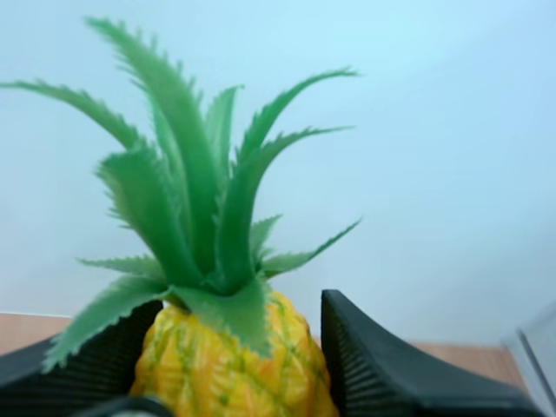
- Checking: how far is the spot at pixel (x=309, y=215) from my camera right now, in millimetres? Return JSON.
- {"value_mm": 321}
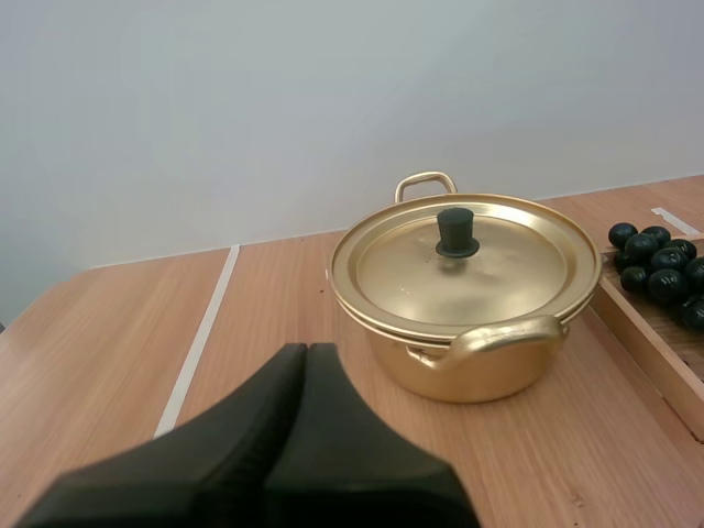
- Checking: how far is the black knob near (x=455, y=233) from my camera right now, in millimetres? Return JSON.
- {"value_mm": 267}
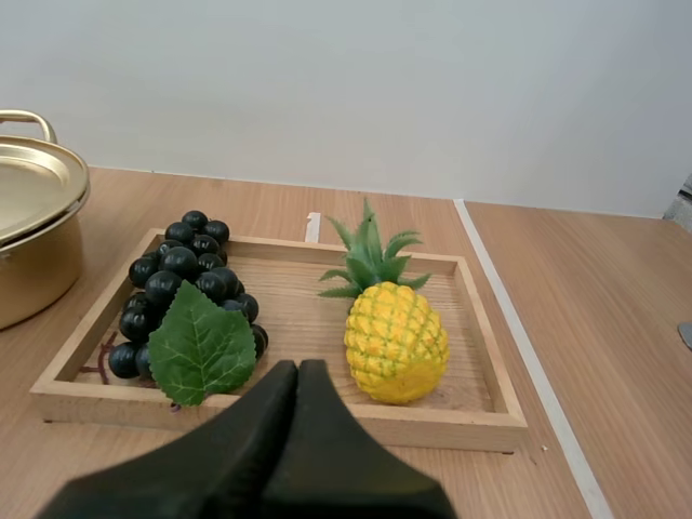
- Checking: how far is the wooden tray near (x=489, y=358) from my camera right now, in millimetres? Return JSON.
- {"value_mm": 264}
